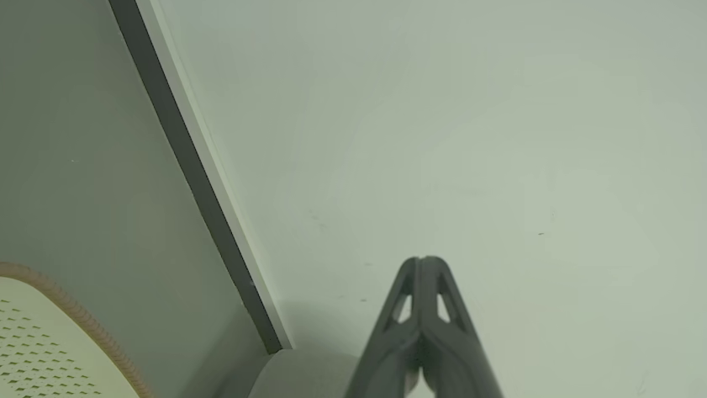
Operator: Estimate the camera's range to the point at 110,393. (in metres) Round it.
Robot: About 0.42 m
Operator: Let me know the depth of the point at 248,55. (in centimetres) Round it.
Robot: About 62 cm
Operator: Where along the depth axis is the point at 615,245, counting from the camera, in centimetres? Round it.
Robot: About 62 cm
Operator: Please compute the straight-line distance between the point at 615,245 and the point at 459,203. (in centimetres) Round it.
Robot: About 28 cm
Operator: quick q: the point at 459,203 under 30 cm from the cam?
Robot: No
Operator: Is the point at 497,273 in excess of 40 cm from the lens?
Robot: Yes
